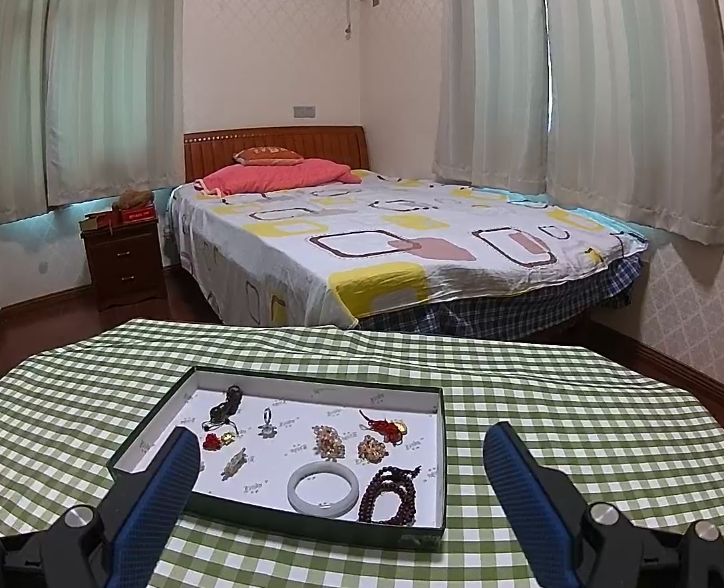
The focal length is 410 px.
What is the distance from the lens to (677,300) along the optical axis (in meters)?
1.35

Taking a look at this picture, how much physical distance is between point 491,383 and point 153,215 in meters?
2.15

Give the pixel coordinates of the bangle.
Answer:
(324, 487)

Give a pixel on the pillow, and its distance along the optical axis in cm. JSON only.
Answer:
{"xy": [279, 175], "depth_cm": 227.3}

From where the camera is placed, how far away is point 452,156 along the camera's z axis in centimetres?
221.9

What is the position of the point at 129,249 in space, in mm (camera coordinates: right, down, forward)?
(-1305, -275, 2035)

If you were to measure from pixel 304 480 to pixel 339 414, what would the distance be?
118 millimetres

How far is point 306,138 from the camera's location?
9.172ft

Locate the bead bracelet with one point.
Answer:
(386,494)

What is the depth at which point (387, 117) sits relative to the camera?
2.78m

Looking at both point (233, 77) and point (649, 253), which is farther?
point (233, 77)

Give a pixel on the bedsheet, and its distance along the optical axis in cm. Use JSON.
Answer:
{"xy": [386, 255], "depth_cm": 90.6}

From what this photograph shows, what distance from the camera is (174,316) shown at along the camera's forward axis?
6.455ft

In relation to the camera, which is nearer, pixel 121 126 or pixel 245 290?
pixel 245 290

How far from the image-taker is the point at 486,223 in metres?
1.34

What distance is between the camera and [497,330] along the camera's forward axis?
1.02 meters

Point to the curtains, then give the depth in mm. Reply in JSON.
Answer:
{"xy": [585, 68], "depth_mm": 1396}

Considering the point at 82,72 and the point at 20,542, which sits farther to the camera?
the point at 82,72

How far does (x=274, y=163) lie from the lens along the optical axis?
234.9 centimetres

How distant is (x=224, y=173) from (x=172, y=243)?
0.59m

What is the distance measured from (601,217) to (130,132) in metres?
2.60

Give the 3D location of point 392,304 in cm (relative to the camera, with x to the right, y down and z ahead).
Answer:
(6.1, 2.2, 81.3)

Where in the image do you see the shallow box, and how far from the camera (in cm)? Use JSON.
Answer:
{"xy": [279, 524], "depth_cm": 30.7}
